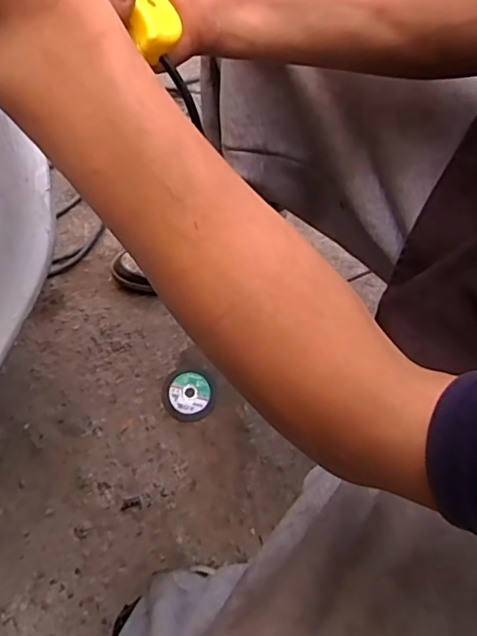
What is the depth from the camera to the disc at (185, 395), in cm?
89.0
